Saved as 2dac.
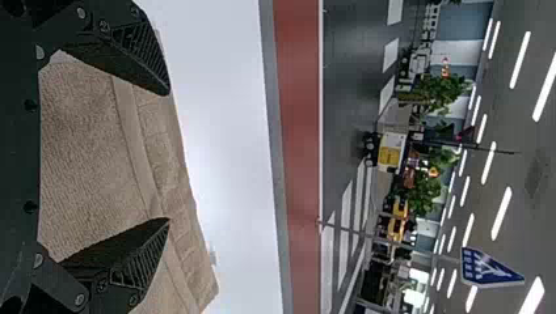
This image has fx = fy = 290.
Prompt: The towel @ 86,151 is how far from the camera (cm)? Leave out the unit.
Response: 20.8

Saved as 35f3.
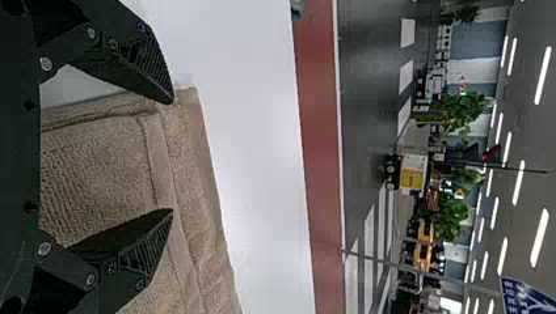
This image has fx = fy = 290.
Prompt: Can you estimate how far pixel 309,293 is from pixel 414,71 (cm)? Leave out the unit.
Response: 824.8

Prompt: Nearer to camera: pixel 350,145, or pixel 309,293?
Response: pixel 309,293

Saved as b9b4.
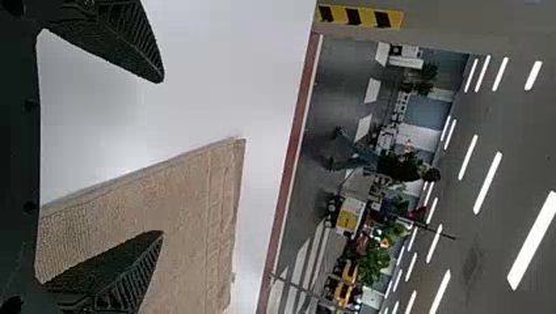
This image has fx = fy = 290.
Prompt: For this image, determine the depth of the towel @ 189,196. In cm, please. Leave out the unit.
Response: 34.1

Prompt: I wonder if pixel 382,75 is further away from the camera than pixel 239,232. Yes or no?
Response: Yes.

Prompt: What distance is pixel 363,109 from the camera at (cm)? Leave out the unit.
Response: 653.5

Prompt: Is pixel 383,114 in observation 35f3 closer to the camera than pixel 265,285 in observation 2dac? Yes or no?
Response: No.

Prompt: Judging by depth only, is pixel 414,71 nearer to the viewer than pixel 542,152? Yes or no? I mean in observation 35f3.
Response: No.

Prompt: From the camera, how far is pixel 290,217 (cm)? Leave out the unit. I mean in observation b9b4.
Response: 372.6

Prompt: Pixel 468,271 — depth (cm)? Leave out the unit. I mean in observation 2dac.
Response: 263.6

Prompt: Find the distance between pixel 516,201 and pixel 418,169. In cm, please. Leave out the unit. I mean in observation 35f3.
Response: 418.8

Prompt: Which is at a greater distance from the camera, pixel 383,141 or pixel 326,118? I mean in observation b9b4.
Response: pixel 383,141

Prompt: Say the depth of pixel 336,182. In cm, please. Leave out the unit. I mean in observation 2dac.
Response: 411.5

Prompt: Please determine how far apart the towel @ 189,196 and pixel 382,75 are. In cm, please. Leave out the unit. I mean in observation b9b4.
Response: 817.5

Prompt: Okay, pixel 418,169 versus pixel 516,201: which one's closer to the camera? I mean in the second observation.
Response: pixel 418,169

